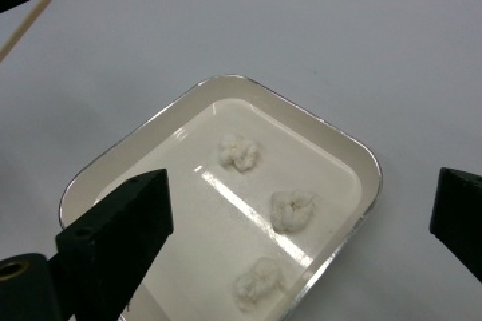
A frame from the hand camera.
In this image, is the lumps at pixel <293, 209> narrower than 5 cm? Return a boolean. True
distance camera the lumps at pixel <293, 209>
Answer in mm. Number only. 160
